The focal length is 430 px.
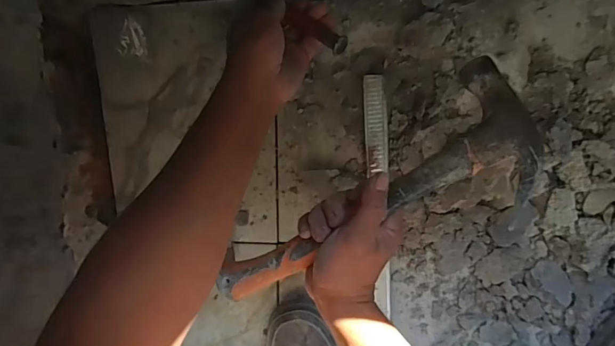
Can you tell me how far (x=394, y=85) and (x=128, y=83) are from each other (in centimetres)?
33.7

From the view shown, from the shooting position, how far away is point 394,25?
0.505 meters

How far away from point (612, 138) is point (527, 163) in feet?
0.874

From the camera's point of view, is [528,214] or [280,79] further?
[528,214]

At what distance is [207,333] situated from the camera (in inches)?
23.17

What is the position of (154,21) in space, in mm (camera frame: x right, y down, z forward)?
(-188, -187, 525)

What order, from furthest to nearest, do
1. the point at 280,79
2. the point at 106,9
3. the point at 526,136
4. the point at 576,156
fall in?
the point at 106,9 → the point at 576,156 → the point at 280,79 → the point at 526,136

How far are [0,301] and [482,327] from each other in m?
0.523

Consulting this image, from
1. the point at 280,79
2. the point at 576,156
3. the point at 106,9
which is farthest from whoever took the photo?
the point at 106,9

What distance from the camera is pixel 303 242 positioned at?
396mm

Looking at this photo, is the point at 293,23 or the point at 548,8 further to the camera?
the point at 548,8

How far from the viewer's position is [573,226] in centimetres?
49.6

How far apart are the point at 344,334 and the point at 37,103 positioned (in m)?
0.379

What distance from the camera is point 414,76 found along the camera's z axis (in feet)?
1.664

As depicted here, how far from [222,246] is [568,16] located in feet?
1.510

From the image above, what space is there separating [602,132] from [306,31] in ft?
1.169

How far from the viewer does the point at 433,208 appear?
0.511 m

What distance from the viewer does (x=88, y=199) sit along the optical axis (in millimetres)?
547

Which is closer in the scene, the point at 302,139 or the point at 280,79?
the point at 280,79

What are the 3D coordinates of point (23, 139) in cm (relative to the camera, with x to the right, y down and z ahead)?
(-27.8, -3.3, 41.8)

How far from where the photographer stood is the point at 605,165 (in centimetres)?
49.1

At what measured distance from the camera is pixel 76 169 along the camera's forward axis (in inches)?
20.84

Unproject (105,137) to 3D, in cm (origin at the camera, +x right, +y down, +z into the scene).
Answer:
(-27.2, -4.8, 57.5)
